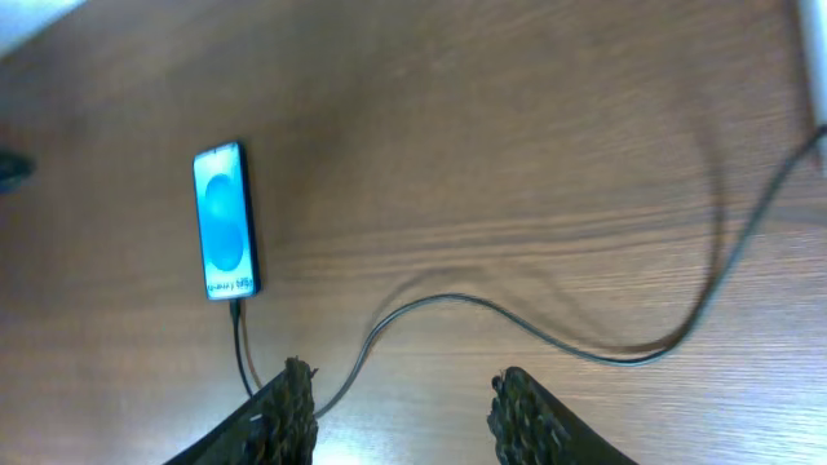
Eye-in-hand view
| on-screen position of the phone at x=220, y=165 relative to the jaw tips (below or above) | Above. |
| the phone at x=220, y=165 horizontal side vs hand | Left. |
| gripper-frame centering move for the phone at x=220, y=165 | Left: 20 centimeters / down: 5 centimeters. |
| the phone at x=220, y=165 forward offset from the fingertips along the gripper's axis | 36 centimeters. |
